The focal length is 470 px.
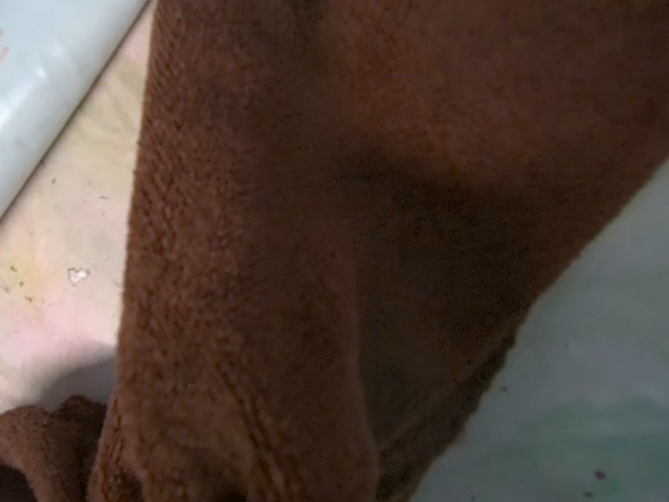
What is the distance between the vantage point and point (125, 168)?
11.6 centimetres

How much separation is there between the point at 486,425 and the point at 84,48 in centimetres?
12.7

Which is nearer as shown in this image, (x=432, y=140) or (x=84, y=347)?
(x=432, y=140)

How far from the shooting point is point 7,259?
0.126 m

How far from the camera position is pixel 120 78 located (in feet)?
0.370

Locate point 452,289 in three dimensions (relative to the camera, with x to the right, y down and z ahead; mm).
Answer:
(22, 7, 97)

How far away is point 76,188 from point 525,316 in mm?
115

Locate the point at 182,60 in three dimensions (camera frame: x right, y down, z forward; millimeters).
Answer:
(-28, -33, 81)

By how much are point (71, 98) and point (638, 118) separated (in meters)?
0.123

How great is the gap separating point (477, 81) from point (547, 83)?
0.012 meters

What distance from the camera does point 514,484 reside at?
0.115 m

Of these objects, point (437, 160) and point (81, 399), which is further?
point (81, 399)

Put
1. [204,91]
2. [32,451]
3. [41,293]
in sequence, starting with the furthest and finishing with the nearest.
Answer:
[41,293] > [32,451] > [204,91]

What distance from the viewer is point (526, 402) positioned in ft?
0.367

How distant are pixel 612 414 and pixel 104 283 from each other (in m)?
0.124

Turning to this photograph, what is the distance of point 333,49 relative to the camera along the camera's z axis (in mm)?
89

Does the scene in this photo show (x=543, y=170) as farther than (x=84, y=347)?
No

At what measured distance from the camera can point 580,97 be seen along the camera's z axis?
3.64 inches

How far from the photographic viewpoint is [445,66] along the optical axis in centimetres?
9.2

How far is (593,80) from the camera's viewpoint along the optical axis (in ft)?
0.302

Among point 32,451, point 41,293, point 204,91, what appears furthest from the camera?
point 41,293

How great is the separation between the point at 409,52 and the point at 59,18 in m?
0.083

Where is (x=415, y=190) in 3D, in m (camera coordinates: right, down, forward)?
(0.015, -0.011, 0.095)
